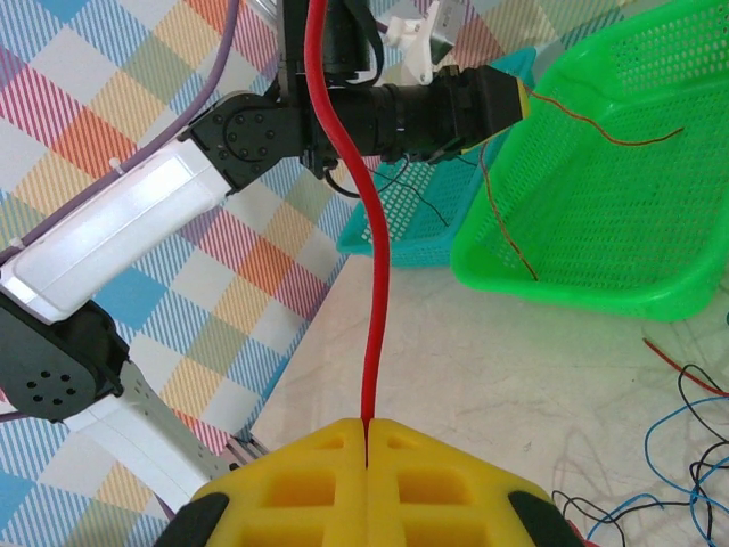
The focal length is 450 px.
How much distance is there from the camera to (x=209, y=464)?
46.6cm

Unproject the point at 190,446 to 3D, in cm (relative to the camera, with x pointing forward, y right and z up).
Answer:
(44.9, -17.0, -17.2)

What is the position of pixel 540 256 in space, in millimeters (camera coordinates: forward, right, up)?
(538, 218, 22)

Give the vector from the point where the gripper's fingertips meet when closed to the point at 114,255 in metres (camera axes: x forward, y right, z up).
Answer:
(0.245, -0.188, 0.050)

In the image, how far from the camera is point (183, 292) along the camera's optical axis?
79.1cm

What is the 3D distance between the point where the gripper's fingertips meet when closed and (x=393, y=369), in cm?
54.4

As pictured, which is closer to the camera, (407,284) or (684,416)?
(684,416)

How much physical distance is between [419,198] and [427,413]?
1.329 ft

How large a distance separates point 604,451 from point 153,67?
0.842 meters

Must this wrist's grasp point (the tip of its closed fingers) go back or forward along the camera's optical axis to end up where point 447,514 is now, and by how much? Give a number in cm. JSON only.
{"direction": "back", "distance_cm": 3.4}

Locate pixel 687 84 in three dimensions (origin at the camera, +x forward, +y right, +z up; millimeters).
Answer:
(518, 384, 222)

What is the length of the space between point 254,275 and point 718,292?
0.703 m

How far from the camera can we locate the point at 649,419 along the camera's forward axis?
36.5 cm

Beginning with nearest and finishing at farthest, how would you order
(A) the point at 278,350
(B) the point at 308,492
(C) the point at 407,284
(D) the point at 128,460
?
(B) the point at 308,492, (D) the point at 128,460, (C) the point at 407,284, (A) the point at 278,350

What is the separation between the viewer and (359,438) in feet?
0.266

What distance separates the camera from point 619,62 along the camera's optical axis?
0.551 meters

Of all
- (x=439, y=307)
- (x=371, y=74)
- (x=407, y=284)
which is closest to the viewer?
(x=439, y=307)

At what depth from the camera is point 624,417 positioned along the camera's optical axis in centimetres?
37.9

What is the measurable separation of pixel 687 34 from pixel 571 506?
506mm

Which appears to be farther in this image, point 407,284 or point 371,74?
point 371,74

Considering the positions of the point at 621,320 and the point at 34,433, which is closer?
the point at 621,320

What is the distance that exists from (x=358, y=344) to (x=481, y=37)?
0.533 m

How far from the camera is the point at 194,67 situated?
0.793 metres

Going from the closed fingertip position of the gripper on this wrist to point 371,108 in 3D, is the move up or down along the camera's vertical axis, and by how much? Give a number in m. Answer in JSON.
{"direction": "up", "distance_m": 0.166}

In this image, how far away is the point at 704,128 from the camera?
477 mm

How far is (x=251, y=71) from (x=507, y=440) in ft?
2.540

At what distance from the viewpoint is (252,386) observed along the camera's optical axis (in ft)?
2.847
